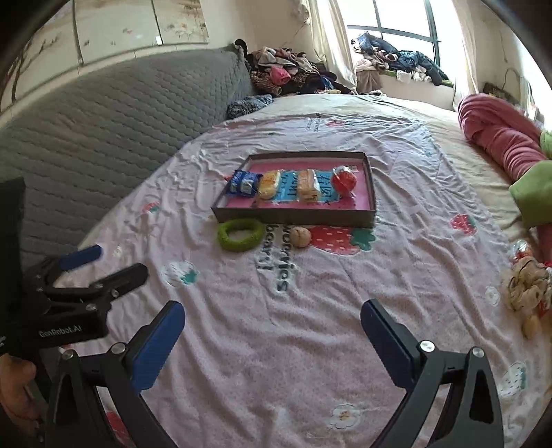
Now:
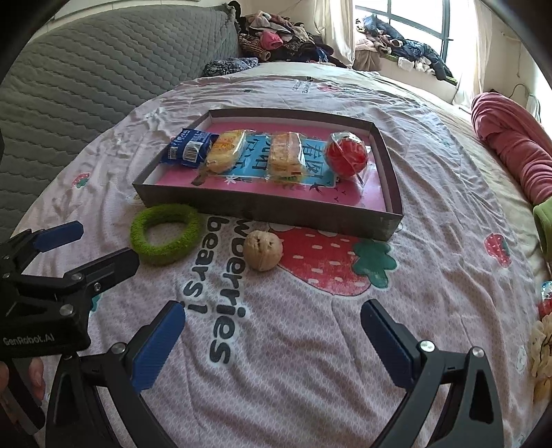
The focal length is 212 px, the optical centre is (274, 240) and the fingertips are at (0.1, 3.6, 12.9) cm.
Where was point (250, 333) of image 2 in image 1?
[298, 275]
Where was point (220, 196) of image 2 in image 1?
[270, 213]
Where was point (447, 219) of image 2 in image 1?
[416, 210]
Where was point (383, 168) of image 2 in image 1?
[369, 184]
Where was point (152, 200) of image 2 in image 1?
[225, 217]
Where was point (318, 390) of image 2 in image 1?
[335, 298]
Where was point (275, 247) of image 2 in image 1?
[307, 233]
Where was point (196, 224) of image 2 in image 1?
[261, 228]
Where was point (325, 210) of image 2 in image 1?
[332, 214]
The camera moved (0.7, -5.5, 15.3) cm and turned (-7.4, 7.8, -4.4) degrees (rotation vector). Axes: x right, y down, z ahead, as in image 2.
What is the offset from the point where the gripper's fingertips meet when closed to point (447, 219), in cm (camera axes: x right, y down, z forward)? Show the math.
Same point in image 1: (416, 210)
Lens distortion: too large to triangulate
Estimated depth ~ 19.5 cm
Right of the camera ~ 21.4 cm
Down from the camera ~ -2.7 cm
Offset = (right, down, depth) - fingertips = (21.4, -2.7, 19.5) - (0.1, 3.6, 12.9) = (21.3, -6.3, 6.6) cm
Would closing now pinch that exact spot? no
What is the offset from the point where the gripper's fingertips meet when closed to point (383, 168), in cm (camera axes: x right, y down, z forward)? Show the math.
Same point in image 1: (369, 184)
Lens distortion: noticeable, but triangulation still works here
Corrected for the turn = (369, 184) rotated by (7.4, -7.8, 4.4) degrees = (344, 164)
Disparity in x = 344 - 383 = -39 px
Pixels from centre = 344 - 274 = 70 px
Depth = (focal length * move right - pixels from centre * move ahead) / disparity = (212 * 0.7 - 70 * 15.3) / (-39) = (148.4 - 1071) / (-39) = -922.6 / (-39) = 23.7 cm
Right of the camera ~ 14.2 cm
Down from the camera ~ -9.4 cm
Offset = (right, down, depth) - fingertips = (14.2, -9.4, 23.7) - (0.1, 3.6, 12.9) = (14.1, -13.0, 10.8) cm
Would closing now pinch that exact spot? no
